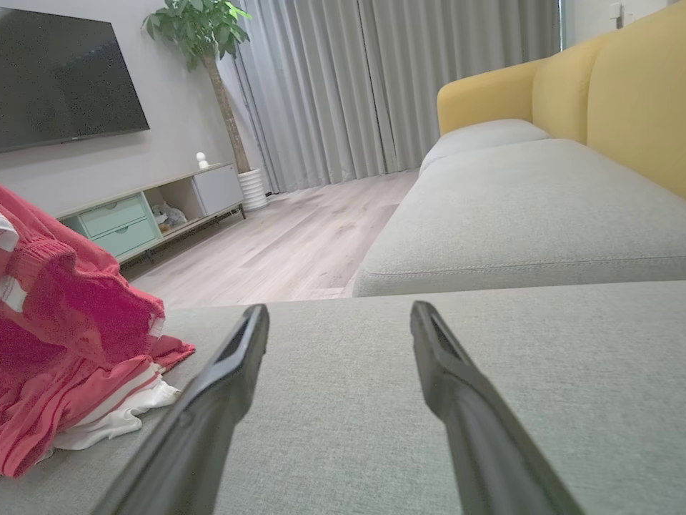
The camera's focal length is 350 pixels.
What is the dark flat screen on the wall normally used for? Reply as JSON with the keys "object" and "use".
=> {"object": "television", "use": "watching shows and films"}
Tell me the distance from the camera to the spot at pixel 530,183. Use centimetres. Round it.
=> 75
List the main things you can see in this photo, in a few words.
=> Sofa, clothing, TV, cabinet, plant, curtains, gripper jaws
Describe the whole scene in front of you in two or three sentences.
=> You are looking across a living room from just above a grey sofa cushion, with red and white fabric bunched up on the left. The sofa has a yellow back, and beyond it are a pale wood floor, long grey curtains and a tall plant in a white pot. A television hangs on the wall above a low cabinet.
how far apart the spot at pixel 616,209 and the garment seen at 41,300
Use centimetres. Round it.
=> 73
